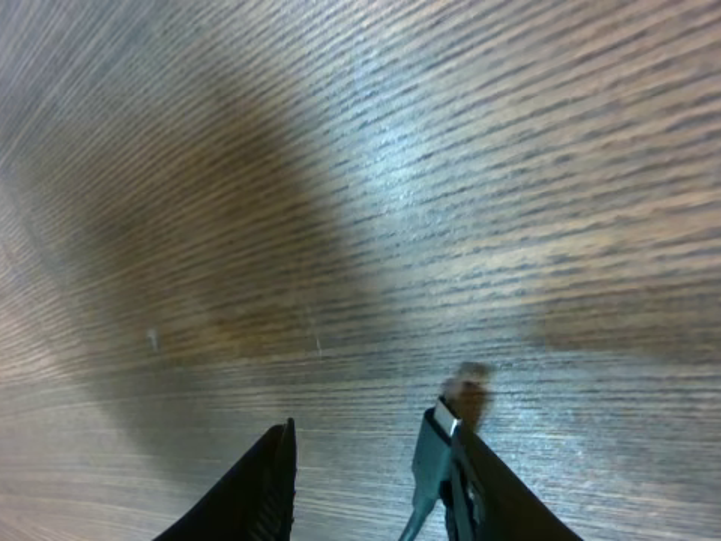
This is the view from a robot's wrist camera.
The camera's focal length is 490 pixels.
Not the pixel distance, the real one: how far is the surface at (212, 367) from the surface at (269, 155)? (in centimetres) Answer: approx. 8.6 cm
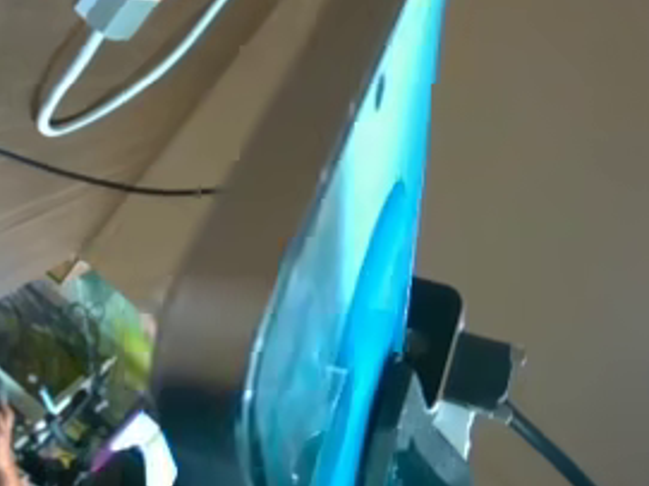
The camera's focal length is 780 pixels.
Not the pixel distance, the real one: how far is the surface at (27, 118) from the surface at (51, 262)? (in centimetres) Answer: approx. 37.8 cm
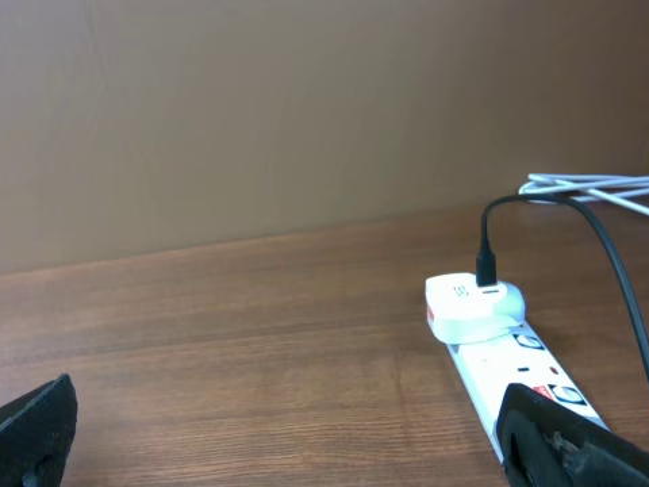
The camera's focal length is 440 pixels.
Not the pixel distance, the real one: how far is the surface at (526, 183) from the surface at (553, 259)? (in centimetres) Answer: approx. 17.8 cm
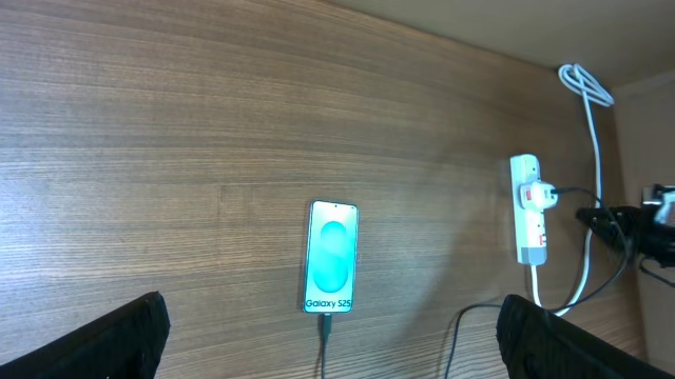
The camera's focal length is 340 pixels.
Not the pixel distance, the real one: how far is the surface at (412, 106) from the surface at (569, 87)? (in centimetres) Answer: approx. 46.7 cm
